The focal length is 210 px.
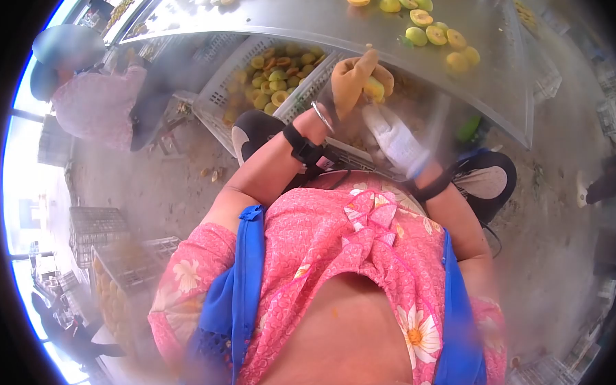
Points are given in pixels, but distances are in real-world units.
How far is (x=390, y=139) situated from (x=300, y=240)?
20.2cm

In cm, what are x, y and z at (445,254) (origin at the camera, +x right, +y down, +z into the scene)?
(15.8, 7.4, 19.9)

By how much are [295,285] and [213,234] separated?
111mm

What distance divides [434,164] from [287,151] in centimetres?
77.0

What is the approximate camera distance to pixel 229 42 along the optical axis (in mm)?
808

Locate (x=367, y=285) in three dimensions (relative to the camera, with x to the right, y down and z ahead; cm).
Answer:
(5.3, 8.6, 17.4)

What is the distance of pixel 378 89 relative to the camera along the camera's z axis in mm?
294

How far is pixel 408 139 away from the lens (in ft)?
0.959

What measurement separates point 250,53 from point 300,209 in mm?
764

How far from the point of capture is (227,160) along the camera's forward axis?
91.5 cm

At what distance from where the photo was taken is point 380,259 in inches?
7.65

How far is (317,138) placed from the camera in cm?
33.2

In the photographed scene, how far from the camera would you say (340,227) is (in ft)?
0.711

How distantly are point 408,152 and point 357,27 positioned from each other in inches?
16.20

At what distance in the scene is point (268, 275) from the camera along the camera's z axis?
6.18 inches

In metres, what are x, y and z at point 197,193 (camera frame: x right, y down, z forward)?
(-0.555, 0.005, 0.954)

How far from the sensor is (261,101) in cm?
67.1
